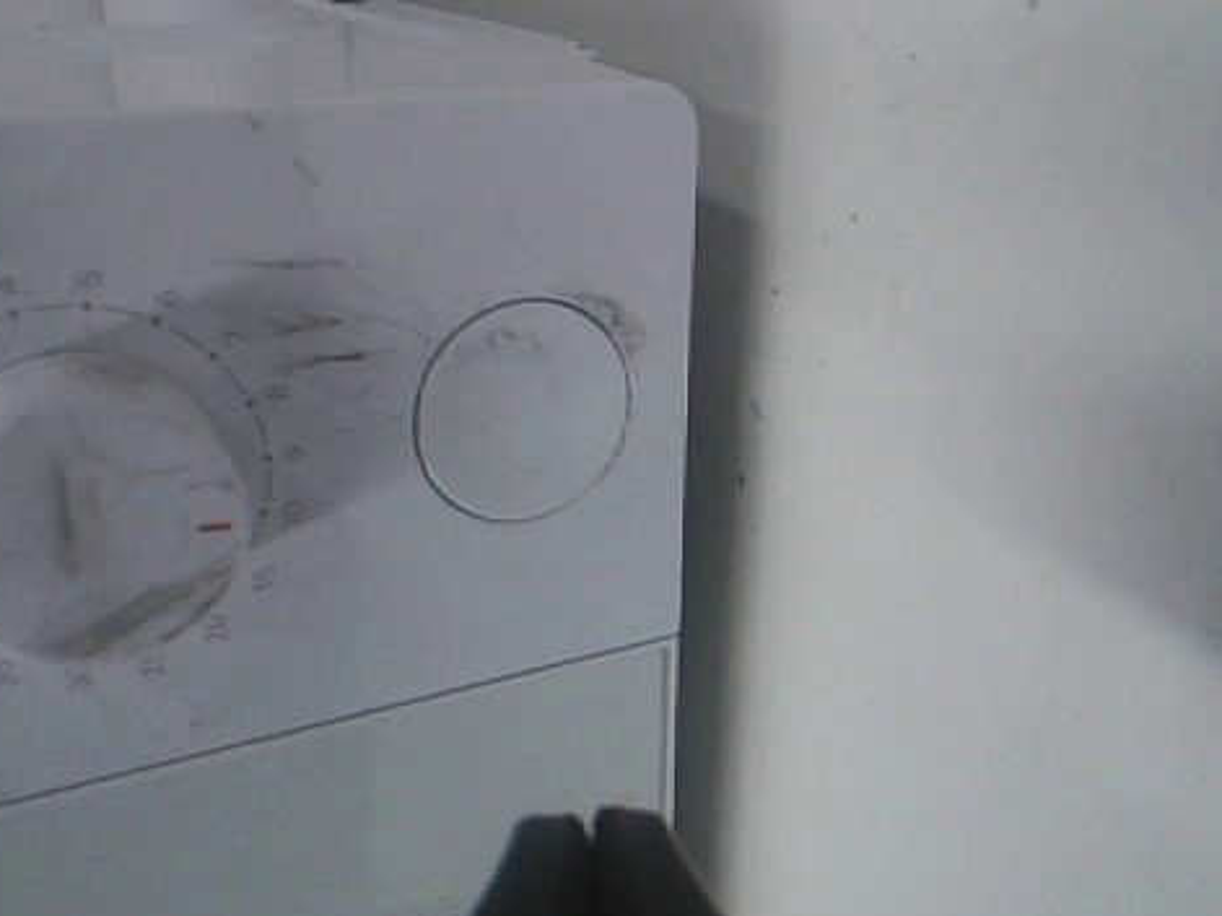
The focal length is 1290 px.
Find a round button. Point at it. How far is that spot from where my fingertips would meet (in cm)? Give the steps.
Where the fingertips would meet: at (583, 908), depth ≈ 12.0 cm
Round button: at (522, 403), depth ≈ 19.5 cm
Ahead = object depth - fingertip depth = 19.5 - 12.0 = 7.5 cm
Right of the fingertips ≈ -0.9 cm
Down from the fingertips ≈ -5.7 cm
Straight-line distance = √(ahead² + right² + down²) = √(7.5² + (-0.9)² + (-5.7)²) = 9.5 cm
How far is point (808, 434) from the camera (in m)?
0.21
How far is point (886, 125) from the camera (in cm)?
17.7
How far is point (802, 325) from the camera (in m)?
0.20
